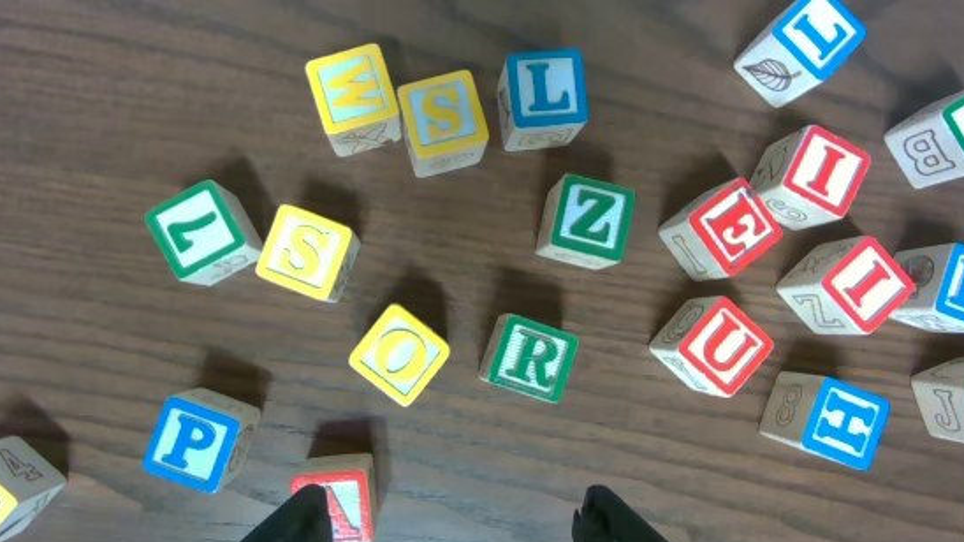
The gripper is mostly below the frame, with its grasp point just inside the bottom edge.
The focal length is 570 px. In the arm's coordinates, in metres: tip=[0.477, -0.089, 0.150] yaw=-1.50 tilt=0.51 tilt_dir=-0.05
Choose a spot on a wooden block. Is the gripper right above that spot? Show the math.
Wooden block: at (201, 226)
Spot straight below the gripper: (421, 412)
Error right in the image ≈ -0.086 m
Error up in the image ≈ 0.073 m
Image right, in the arm's axes = (cos(yaw), sin(yaw)) = (cos(-1.50), sin(-1.50)) = (0.071, -0.997)
Image up, in the arm's axes = (-sin(yaw), cos(yaw)) = (0.997, 0.071)
Move = error right × image right + error up × image up = -0.086 × (0.071, -0.997) + 0.073 × (0.997, 0.071) = (0.067, 0.091) m
Target = tip + move = (0.477, -0.089) + (0.067, 0.091) = (0.544, 0.002) m
Distance to move = √(0.067² + 0.091²) = 0.113 m
Lined up (within 0.02 m)? 0.113 ≥ 0.02, so no
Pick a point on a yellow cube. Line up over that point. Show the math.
Yellow cube: at (400, 354)
Spot straight below the gripper: (421, 412)
Error right in the image ≈ -0.009 m
Error up in the image ≈ 0.025 m
Image right, in the arm's axes = (cos(yaw), sin(yaw)) = (cos(-1.50), sin(-1.50)) = (0.071, -0.997)
Image up, in the arm's axes = (-sin(yaw), cos(yaw)) = (0.997, 0.071)
Move = error right × image right + error up × image up = -0.009 × (0.071, -0.997) + 0.025 × (0.997, 0.071) = (0.024, 0.011) m
Target = tip + move = (0.477, -0.089) + (0.024, 0.011) = (0.501, -0.078) m
Distance to move = √(0.024² + 0.011²) = 0.026 m
Lined up before the move (within 0.02 m)? 0.026 ≥ 0.02, so no
